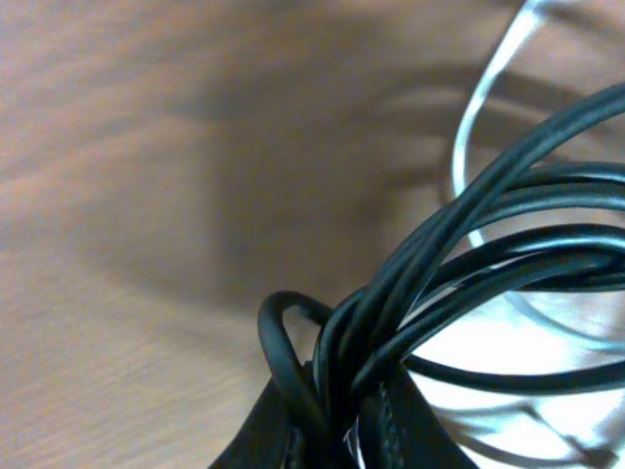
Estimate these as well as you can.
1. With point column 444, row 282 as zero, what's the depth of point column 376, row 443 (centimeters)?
-3.3
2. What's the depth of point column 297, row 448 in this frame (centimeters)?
6.0
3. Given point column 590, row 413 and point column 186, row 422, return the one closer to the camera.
point column 590, row 413
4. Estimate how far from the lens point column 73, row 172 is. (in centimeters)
14.3
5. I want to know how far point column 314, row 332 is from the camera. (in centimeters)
13.0
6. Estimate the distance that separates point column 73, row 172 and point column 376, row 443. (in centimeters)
12.9
